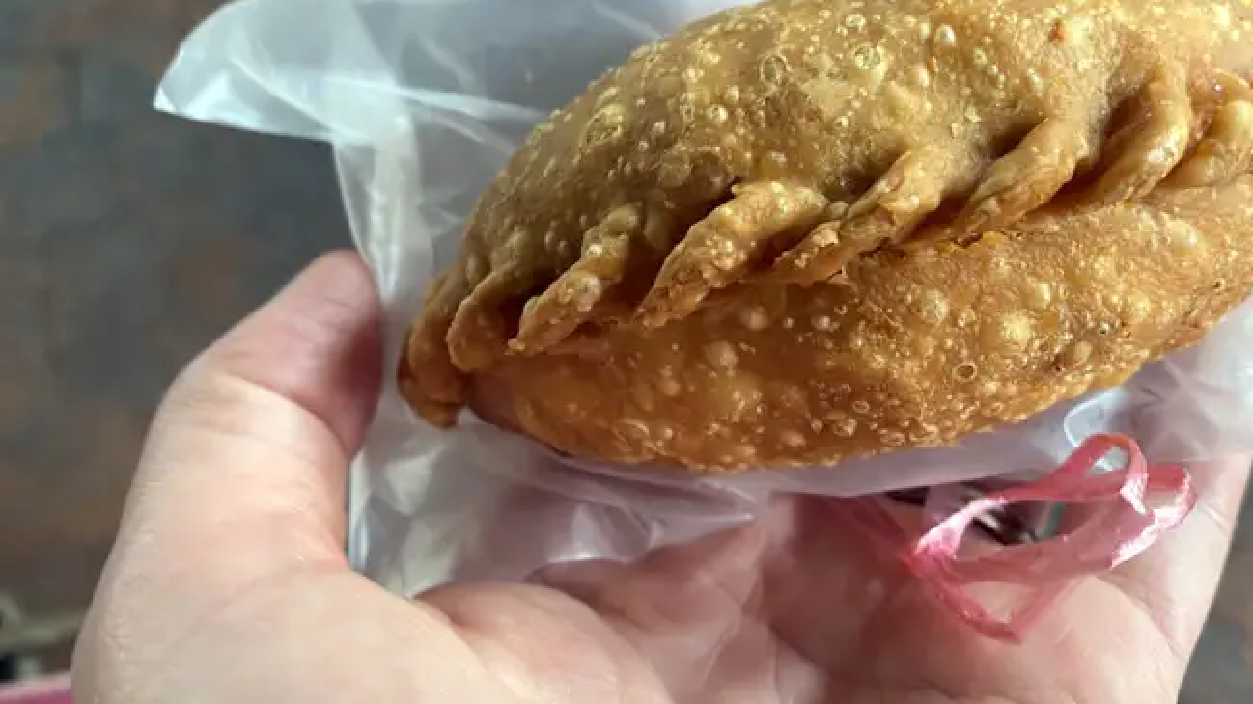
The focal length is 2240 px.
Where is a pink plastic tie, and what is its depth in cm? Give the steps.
Location: (1051, 558)
Endpoints: (912, 569), (1194, 488)
Apparent size = √((1194 - 912)² + (569 - 488)²) = 293 px
Actual size ≈ 3.6 cm
Distance = focal length × actual size / apparent size = 2240 × 3.6 / 293 = 27.5 cm
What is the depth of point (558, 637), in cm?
26.5
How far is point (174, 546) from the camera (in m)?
0.240
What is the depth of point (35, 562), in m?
0.376
